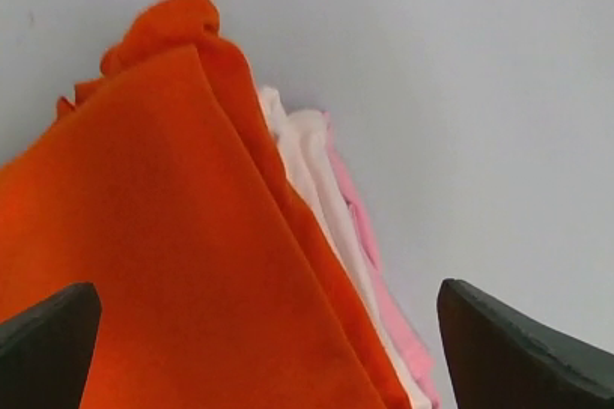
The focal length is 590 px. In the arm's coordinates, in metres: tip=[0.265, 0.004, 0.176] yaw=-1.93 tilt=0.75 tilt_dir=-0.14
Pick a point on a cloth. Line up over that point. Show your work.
Cloth: at (155, 196)
Going straight down, the gripper lands at: (304, 233)
Error right in the picture ≈ -0.056 m
Error up in the picture ≈ 0.014 m
Picture right, in the arm's axes = (cos(yaw), sin(yaw)) = (cos(-1.93), sin(-1.93)) = (-0.352, -0.936)
Picture up, in the arm's axes = (-sin(yaw), cos(yaw)) = (0.936, -0.352)
Move = error right × picture right + error up × picture up = -0.056 × (-0.352, -0.936) + 0.014 × (0.936, -0.352) = (0.033, 0.047) m
Target = tip + move = (0.265, 0.004) + (0.033, 0.047) = (0.298, 0.051) m
Length of the move = √(0.033² + 0.047²) = 0.057 m
Lined up before moving (within 0.02 m)? 0.057 ≥ 0.02, so no
